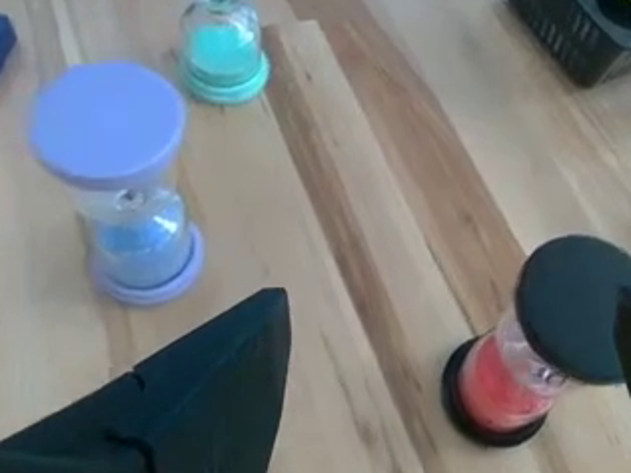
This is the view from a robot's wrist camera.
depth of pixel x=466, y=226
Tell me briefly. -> Around 0.309 m.
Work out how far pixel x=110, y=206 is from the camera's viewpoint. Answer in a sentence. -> I'd say 0.218 m.
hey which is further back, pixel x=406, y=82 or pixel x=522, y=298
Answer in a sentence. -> Pixel x=406, y=82, it's more distant.
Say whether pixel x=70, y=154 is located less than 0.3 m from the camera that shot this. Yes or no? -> yes
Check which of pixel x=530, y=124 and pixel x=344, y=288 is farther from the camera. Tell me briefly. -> Looks like pixel x=530, y=124.
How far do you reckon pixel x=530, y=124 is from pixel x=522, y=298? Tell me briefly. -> roughly 0.186 m
